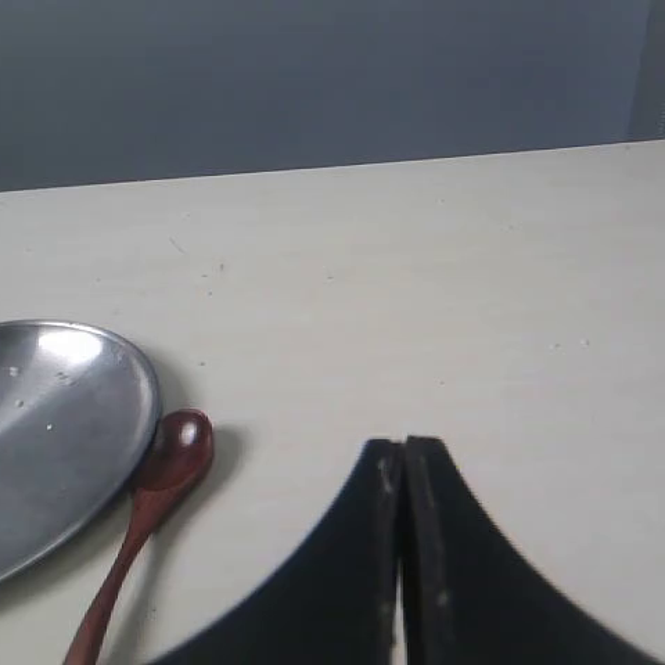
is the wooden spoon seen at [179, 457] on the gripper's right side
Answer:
No
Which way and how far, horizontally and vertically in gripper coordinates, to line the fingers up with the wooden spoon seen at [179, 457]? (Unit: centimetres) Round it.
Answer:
Left by 11 cm; down by 12 cm
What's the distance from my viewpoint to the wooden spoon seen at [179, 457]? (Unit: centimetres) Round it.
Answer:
34 cm
